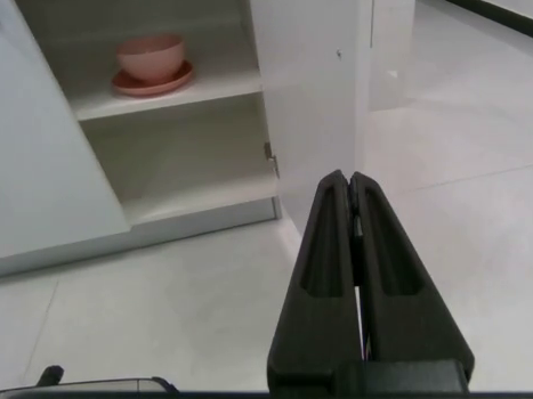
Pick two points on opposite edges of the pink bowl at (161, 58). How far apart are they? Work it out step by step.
True size ≈ 12.2 cm
Edge pixels: (120, 64), (184, 55)
Apparent size = √((184 - 120)² + (64 - 55)²) = 65 px
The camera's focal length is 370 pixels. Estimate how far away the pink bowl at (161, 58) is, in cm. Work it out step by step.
Distance from the camera = focal length · true size / apparent size = 370 · 12.2 / 65 = 69.4 cm
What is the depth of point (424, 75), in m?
1.543
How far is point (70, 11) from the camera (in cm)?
95.1
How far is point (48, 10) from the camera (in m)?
0.937
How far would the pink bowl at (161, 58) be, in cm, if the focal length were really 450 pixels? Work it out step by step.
Distance from the camera = focal length · true size / apparent size = 450 · 12.2 / 65 = 84.5 cm
